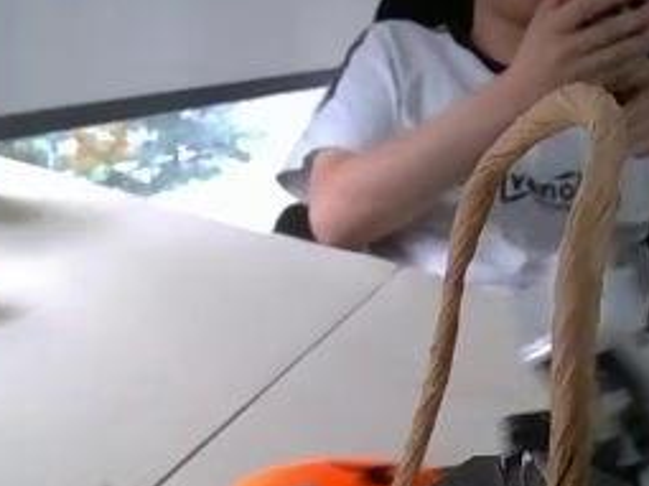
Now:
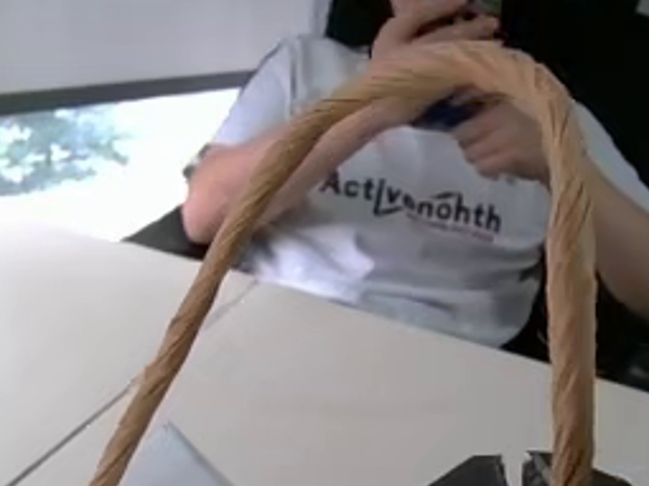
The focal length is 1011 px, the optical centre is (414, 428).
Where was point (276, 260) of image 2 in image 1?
[409, 251]
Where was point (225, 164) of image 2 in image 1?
[360, 154]
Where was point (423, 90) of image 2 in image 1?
moved
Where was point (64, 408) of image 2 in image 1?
[226, 391]
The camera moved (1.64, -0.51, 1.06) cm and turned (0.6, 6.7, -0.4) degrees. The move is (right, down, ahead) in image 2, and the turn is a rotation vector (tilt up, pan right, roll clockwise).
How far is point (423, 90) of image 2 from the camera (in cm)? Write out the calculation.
Same point in image 1: it moved, so can't triangulate
Depth: about 9.4 cm
